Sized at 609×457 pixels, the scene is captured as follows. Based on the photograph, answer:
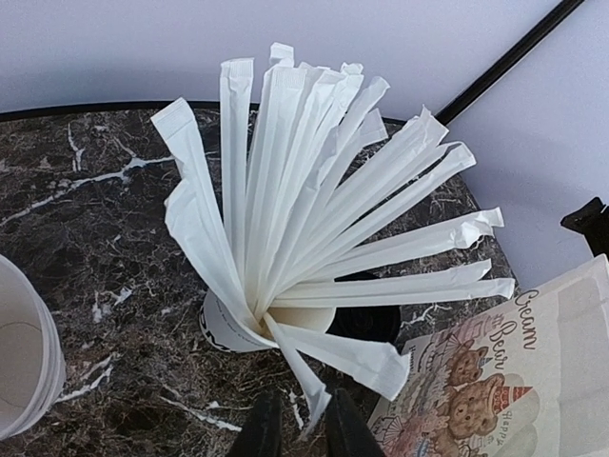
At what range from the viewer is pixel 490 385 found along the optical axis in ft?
0.699

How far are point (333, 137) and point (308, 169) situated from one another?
22mm

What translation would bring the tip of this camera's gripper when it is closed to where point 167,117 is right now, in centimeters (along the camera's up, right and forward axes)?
(9.1, -4.5, 0.7)

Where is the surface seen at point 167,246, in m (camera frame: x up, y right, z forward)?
(-0.016, -0.125, 0.300)

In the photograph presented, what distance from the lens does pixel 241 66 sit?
4.87 inches

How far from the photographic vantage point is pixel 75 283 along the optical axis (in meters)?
0.237

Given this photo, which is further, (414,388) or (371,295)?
(414,388)

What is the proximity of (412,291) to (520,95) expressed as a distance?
791 millimetres

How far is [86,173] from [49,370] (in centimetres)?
24.2

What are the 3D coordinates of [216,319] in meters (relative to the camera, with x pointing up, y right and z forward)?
(-0.068, -0.061, 0.237)

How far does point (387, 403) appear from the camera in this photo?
1.026ft

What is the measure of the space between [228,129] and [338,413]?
0.123 m

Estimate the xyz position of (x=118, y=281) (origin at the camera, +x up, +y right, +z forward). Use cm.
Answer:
(-4.6, -15.9, 26.0)

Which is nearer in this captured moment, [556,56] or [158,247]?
[158,247]

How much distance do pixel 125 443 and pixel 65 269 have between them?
0.155m

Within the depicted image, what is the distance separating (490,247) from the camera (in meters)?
0.668

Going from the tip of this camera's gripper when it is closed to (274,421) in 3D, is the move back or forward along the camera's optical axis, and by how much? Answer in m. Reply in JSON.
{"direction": "back", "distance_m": 0.020}

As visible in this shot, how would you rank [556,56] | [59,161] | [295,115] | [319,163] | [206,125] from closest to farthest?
[295,115]
[319,163]
[59,161]
[206,125]
[556,56]

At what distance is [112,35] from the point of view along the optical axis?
0.904 ft

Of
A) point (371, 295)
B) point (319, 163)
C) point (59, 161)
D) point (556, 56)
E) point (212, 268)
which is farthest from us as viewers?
point (556, 56)

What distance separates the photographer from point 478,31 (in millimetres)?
524

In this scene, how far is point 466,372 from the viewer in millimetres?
250

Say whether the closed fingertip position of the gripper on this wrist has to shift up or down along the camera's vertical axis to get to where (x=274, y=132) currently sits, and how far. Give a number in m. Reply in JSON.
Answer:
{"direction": "up", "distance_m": 0.100}

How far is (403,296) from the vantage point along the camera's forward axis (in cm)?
19.0

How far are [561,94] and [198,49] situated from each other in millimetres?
812

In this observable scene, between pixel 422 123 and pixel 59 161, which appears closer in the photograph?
pixel 422 123

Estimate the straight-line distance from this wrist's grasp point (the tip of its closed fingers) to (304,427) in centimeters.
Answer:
23.0
